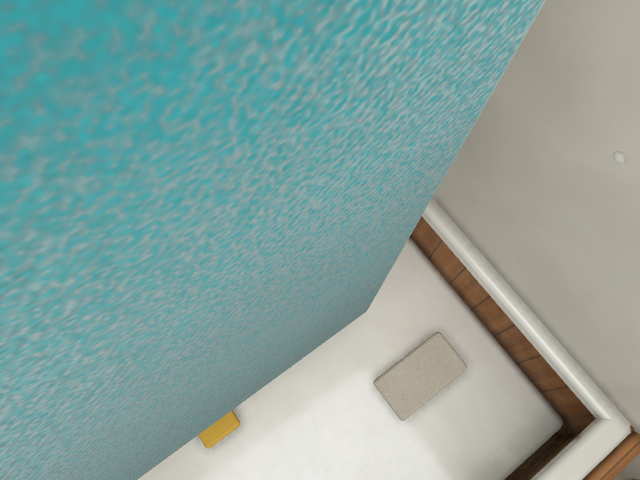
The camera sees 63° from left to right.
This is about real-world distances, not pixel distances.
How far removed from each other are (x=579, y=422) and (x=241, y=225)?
5.462 ft

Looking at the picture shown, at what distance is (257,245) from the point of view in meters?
0.497

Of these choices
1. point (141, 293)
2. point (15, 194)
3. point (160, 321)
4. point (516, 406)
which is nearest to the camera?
point (15, 194)

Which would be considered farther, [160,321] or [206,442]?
[206,442]

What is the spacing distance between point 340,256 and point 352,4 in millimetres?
493

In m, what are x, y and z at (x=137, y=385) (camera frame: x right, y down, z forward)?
(-0.221, 0.176, 0.629)

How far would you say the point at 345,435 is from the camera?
5.576ft

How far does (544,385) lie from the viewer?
175.0 centimetres

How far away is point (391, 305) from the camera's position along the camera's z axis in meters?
1.864

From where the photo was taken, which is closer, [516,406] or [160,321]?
[160,321]

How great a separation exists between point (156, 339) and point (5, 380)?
159mm

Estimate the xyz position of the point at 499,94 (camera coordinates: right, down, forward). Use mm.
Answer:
(407, -330, 1180)

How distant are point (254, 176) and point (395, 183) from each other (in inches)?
11.21

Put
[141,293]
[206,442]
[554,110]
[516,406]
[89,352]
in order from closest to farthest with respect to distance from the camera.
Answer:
[141,293]
[89,352]
[554,110]
[206,442]
[516,406]

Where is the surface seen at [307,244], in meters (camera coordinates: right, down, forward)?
(-0.014, 0.005, 0.599)

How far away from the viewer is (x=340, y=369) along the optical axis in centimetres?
177.5

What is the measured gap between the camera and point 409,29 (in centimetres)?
34.5

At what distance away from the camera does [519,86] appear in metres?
1.116

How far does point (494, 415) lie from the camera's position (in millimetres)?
1745

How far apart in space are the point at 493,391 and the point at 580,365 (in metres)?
0.333

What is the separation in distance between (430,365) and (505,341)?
28.2 centimetres

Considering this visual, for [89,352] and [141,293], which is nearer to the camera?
[141,293]

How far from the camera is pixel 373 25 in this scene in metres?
0.314
